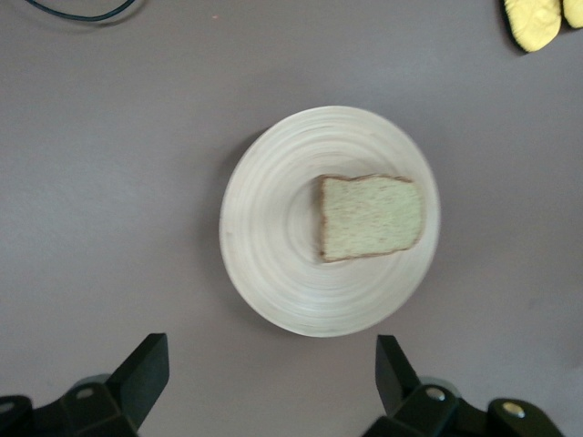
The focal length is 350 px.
how far is the hand from the plate @ (273, 237) at the finger tips
Measure in centimetres.
Estimated at 30.7 cm.
So is the toast @ (370, 217) left of the fingers, or right of them?
The answer is right.
From the hand camera, give the toast @ (370, 217)'s vertical offset from the gripper centerline. Measure in centimetres.
Jog 4.2 cm up.
How far does the hand have to reach forward to get level with the toast @ (370, 217)? Measure in centimetres.
About 32.0 cm along the axis.
